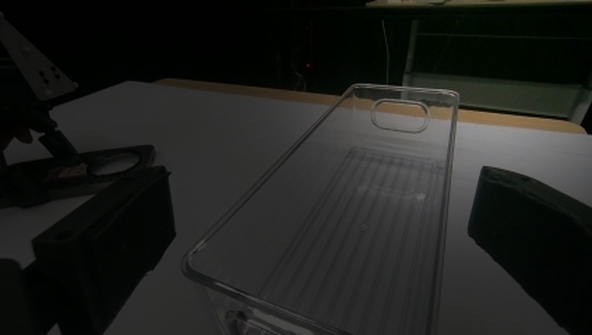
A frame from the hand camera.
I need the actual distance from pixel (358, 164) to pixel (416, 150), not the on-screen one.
I get 0.063 meters.
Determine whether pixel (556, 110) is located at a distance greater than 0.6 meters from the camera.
Yes.
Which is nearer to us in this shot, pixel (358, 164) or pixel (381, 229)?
Pixel (381, 229) sits closer.
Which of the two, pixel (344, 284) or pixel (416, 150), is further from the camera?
Looks like pixel (416, 150).
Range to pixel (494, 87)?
Roughly 1.499 meters from the viewpoint.
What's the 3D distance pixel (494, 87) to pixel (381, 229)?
About 1.626 meters, straight-line.
